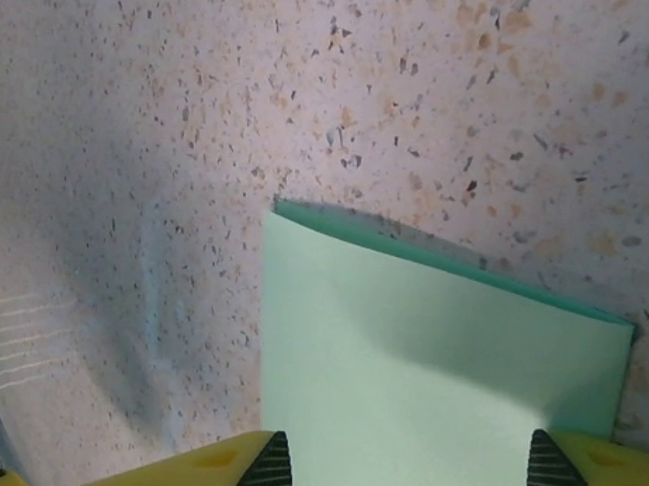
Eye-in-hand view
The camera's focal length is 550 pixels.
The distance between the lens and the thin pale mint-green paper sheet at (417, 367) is 115 millimeters.
